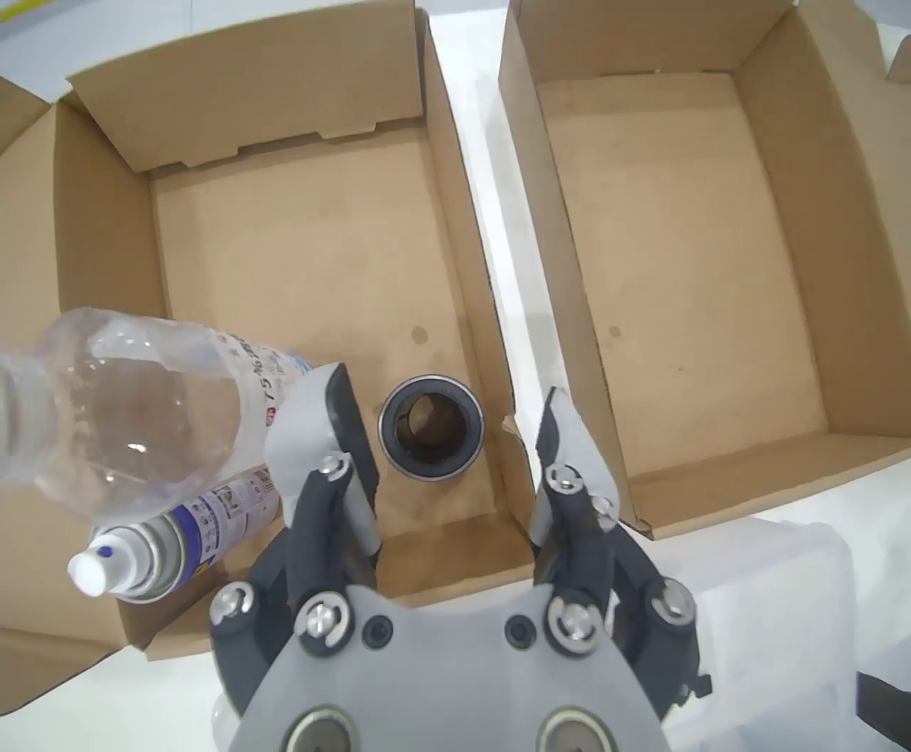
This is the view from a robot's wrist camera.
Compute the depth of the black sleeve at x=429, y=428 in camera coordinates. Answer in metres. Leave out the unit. 0.23
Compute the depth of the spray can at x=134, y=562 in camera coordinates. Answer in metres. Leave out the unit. 0.12
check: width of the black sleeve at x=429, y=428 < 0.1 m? yes
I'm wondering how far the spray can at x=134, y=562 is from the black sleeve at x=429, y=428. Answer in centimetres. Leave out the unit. 16
